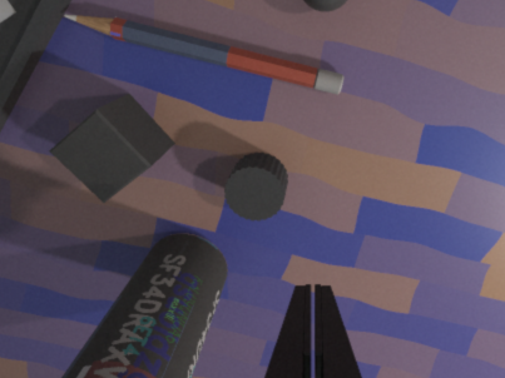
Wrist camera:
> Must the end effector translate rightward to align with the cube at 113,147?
no
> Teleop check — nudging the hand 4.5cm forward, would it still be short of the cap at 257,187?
yes
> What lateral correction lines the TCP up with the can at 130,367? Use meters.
left: 0.076m
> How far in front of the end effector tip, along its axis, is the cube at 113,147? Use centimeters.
9.5cm
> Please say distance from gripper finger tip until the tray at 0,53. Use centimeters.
22.0cm
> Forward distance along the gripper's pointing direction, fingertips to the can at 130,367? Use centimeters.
3.2cm
